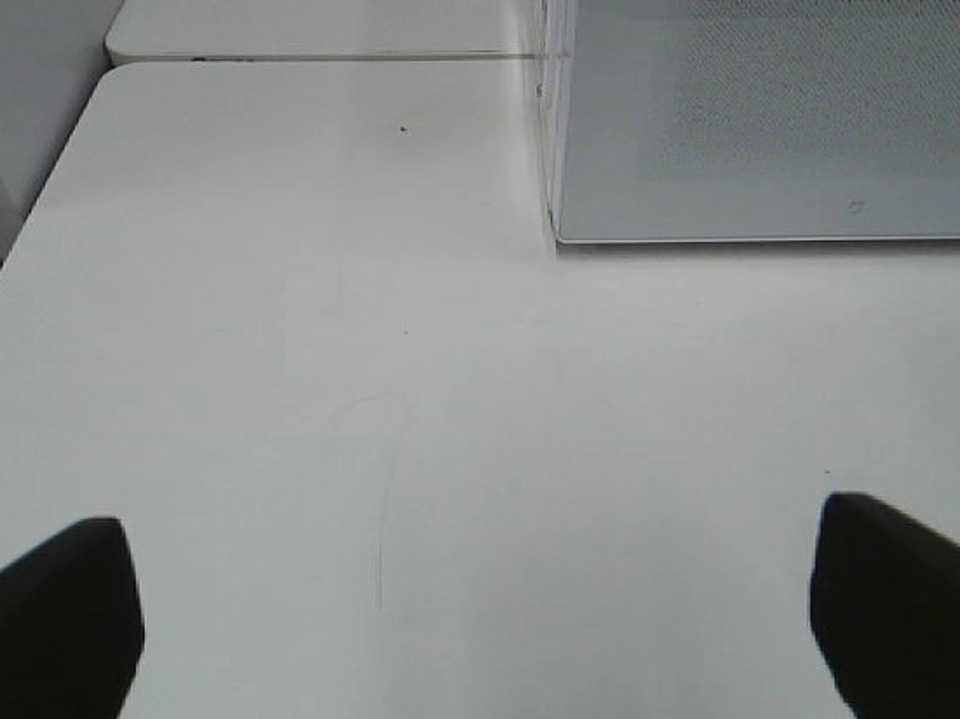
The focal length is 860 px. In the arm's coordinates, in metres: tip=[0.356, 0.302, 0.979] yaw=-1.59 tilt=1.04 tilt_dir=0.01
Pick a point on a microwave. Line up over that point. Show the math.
Microwave: at (793, 122)
Where the gripper would land: below the image
Offset right in the image ≈ 0.169 m
Offset up in the image ≈ 0.355 m
Image right, in the arm's axes = (cos(yaw), sin(yaw)) = (cos(-1.59), sin(-1.59)) = (-0.019, -1.000)
Image up, in the arm's axes = (-sin(yaw), cos(yaw)) = (1.000, -0.019)
Move = offset right * image right + offset up * image up = 0.169 * (-0.019, -1.000) + 0.355 * (1.000, -0.019) = (0.352, -0.176) m
Target = tip + move = (0.356, 0.302) + (0.352, -0.176) = (0.708, 0.126) m
Length of the move = sqrt(0.352^2 + (-0.176)^2) = 0.394 m
Already lined up (within 0.02 m)? 0.394 >= 0.02, so no
